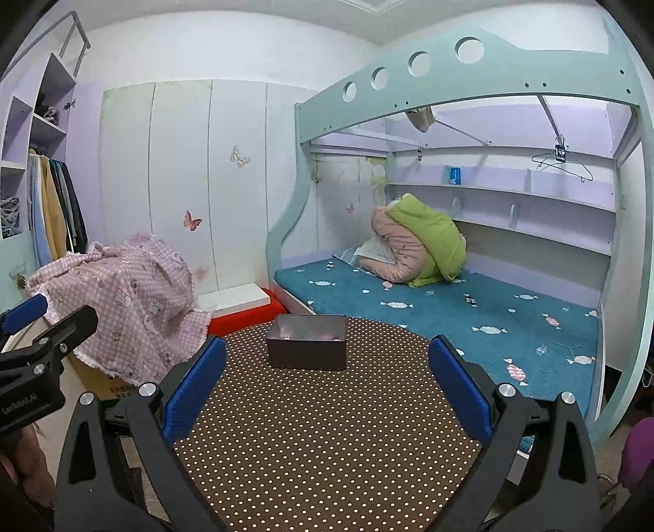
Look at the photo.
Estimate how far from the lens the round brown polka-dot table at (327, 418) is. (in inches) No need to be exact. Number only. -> 13
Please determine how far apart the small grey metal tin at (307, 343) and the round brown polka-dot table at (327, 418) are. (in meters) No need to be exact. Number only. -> 0.14
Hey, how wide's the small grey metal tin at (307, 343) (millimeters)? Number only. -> 142
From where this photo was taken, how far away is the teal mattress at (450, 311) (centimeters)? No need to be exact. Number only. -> 116
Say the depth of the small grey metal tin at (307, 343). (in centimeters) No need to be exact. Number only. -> 42
